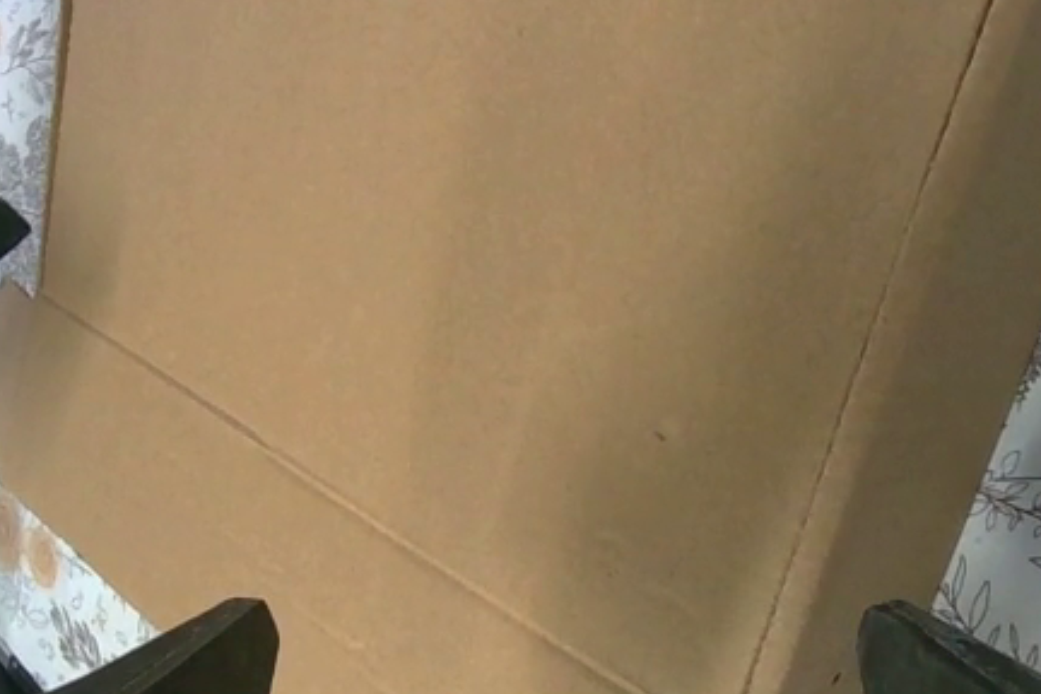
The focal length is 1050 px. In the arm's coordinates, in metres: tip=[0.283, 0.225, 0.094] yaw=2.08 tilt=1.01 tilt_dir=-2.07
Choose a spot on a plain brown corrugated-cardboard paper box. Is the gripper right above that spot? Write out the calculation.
Plain brown corrugated-cardboard paper box: at (572, 196)
Where the gripper would land: (675, 593)
Offset right in the image ≈ -0.021 m
Offset up in the image ≈ 0.065 m
Image right, in the arm's axes = (cos(yaw), sin(yaw)) = (cos(2.08), sin(2.08)) = (-0.487, 0.873)
Image up, in the arm's axes = (-sin(yaw), cos(yaw)) = (-0.873, -0.487)
Move = offset right × image right + offset up × image up = -0.021 × (-0.487, 0.873) + 0.065 × (-0.873, -0.487) = (-0.047, -0.050) m
Goal = tip + move = (0.283, 0.225) + (-0.047, -0.050) = (0.236, 0.175) m
Distance to move = √((-0.047)² + (-0.050)²) = 0.069 m
Lined up (within 0.02 m)? 0.069 ≥ 0.02, so no
